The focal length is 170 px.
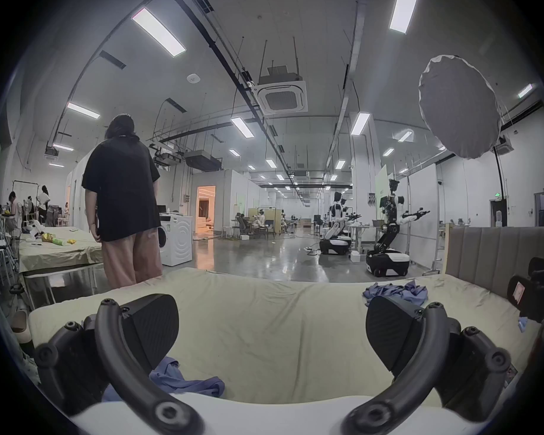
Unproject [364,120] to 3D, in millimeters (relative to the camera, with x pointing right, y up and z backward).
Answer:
(2396, 2536, -3461)

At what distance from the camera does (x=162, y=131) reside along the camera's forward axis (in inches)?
240.92

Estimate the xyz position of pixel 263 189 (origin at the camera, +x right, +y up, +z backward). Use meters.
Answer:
(-0.406, 1.311, -7.831)

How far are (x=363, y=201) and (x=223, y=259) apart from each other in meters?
5.120

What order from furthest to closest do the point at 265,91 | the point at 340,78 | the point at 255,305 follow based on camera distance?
the point at 340,78 > the point at 265,91 > the point at 255,305

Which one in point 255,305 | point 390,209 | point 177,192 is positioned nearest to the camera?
point 255,305

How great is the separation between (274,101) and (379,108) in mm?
4741

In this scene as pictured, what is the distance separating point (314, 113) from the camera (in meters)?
5.852

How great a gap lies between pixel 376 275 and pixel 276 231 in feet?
16.606

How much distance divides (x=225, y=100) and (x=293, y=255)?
5670 mm

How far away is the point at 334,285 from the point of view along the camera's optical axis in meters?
0.884

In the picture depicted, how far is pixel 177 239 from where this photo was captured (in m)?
2.445

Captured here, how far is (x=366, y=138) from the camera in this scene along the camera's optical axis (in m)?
5.470

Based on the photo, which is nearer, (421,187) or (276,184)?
(421,187)

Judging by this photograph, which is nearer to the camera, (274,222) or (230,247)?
(230,247)

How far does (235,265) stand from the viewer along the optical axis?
3.023 m

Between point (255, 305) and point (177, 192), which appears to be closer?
point (255, 305)

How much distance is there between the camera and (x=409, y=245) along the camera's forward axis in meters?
2.671

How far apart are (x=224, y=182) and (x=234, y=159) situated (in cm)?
143.4

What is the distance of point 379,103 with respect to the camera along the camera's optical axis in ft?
14.283

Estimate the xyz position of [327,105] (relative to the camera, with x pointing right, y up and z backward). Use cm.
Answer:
(206.5, 422.8, -517.1)

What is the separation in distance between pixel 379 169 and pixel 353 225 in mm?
3364

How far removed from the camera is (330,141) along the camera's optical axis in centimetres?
695.2
